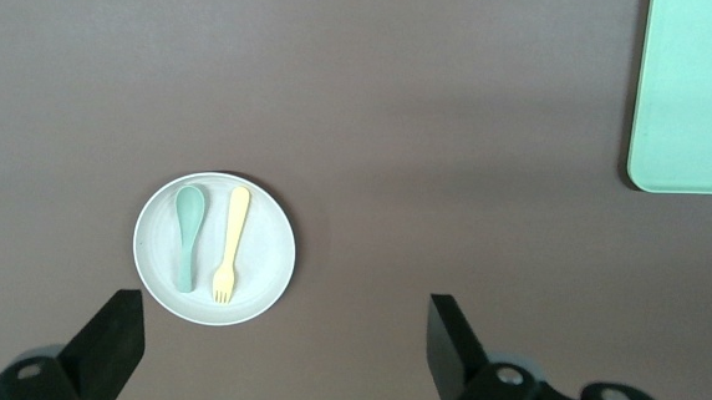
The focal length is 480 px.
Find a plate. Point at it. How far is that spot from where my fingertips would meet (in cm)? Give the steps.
Where the fingertips would meet: pixel (287, 321), depth ~ 16.4 cm
Plate: pixel (270, 256), depth ~ 60.6 cm
Ahead = object depth - fingertip depth = 60.6 - 16.4 = 44.2 cm
Right of the fingertips ~ -4.8 cm
Down from the fingertips ~ 8.5 cm
Total distance = sqrt(ahead**2 + right**2 + down**2) = sqrt(44.2**2 + (-4.8)**2 + 8.5**2) = 45.3 cm
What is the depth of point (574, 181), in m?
0.594
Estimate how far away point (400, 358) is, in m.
0.630
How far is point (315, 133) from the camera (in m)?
0.584
